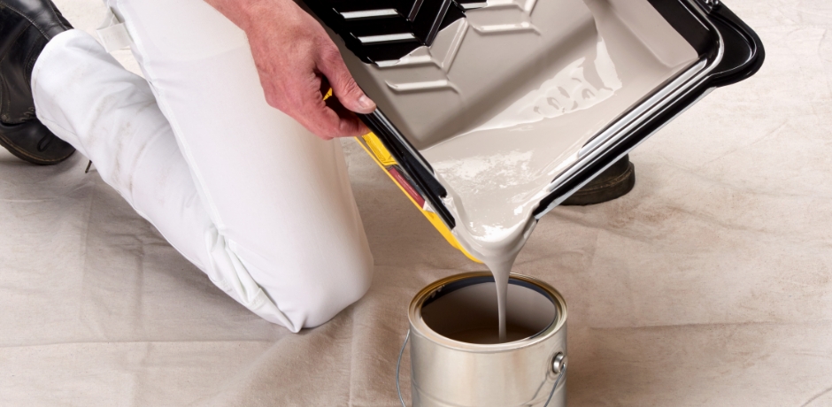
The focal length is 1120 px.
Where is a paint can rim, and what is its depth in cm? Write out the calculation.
Position in the image: (483, 279)
Opposite edges: (407, 312), (566, 312)
Span in pixels = 566 - 407 = 159 px
Physical span ≈ 16.8 cm
Distance from the camera = focal length × physical span / span in pixels = 1120 × 16.8 / 159 = 118.3 cm
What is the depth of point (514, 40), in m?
1.279
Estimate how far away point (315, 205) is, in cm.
142.4
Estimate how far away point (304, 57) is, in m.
1.135
